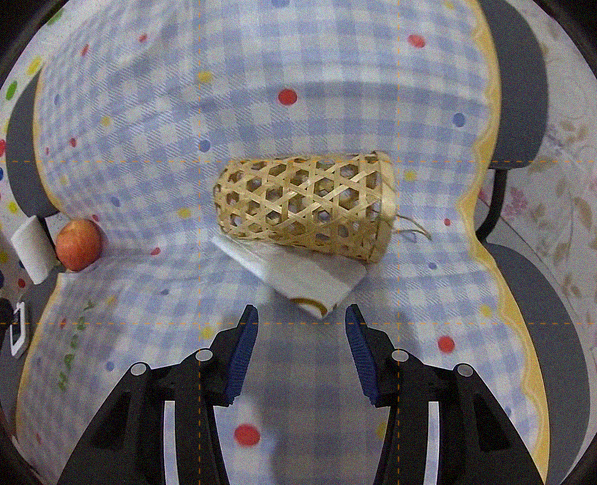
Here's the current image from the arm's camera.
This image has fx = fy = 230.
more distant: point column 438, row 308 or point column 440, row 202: Point column 440, row 202
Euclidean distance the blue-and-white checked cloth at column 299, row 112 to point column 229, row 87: 6.4 cm
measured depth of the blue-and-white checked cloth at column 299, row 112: 16.5 cm
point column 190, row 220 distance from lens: 23.7 cm
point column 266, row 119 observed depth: 16.9 cm
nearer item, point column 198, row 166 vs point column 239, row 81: Point column 239, row 81
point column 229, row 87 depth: 14.7 cm
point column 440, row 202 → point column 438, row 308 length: 12.4 cm
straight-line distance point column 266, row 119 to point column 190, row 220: 13.9 cm
